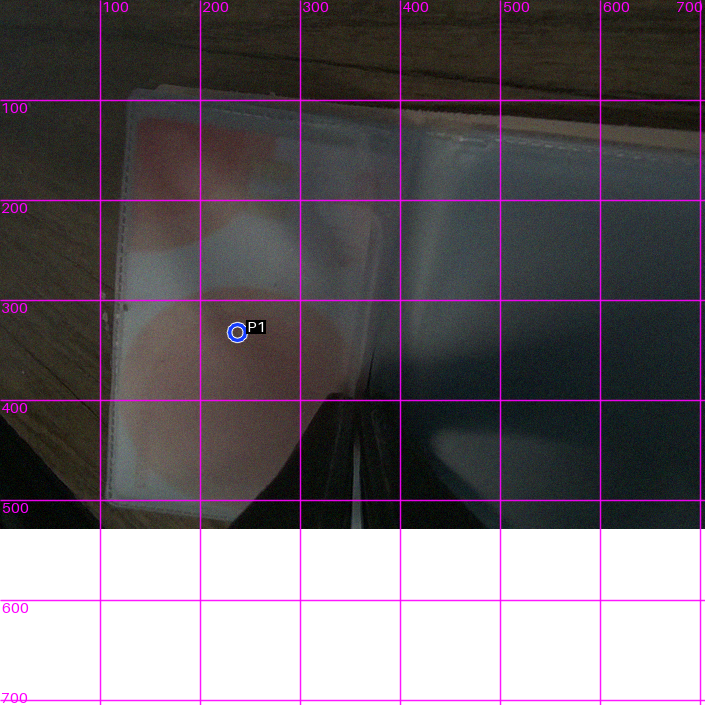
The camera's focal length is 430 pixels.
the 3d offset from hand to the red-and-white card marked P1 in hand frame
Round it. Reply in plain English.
Should be 0.03 metres to the left, 0.02 metres up and 0.01 metres forward.

